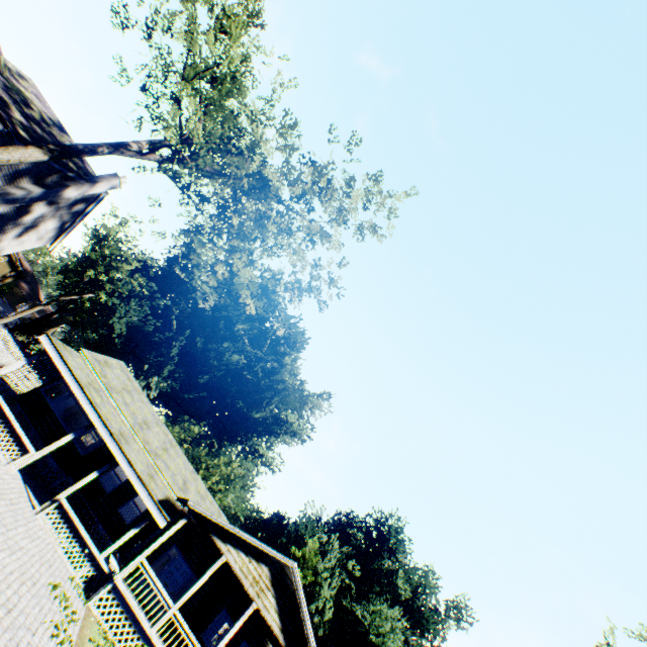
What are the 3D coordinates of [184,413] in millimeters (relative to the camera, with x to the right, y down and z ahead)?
(-23633, 15383, 55000)

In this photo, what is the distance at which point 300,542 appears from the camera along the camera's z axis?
46469 millimetres

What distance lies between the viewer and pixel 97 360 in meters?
19.8

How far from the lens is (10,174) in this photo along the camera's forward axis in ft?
63.4

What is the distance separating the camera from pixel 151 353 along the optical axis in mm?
44281

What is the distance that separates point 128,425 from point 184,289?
31.5 meters

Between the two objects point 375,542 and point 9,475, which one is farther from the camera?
point 375,542

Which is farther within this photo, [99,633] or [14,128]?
[14,128]

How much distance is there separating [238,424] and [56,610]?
41857 mm

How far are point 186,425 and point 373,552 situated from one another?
44.0 m

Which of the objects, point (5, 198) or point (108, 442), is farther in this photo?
point (5, 198)

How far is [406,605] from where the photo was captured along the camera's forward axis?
43688mm

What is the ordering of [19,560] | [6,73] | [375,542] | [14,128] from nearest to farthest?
1. [19,560]
2. [14,128]
3. [6,73]
4. [375,542]

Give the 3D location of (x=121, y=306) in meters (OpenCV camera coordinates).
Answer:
(-25.46, -2.11, 40.84)

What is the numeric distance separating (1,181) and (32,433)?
15.1 m

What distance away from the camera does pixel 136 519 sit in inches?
701

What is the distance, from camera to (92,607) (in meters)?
12.4

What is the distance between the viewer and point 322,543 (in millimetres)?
46844

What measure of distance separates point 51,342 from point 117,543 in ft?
30.7

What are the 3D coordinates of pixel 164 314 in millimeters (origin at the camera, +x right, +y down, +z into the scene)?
(-22333, -1205, 45375)

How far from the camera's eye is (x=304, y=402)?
1981 inches

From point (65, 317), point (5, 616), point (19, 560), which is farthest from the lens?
point (65, 317)

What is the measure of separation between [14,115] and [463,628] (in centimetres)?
6794
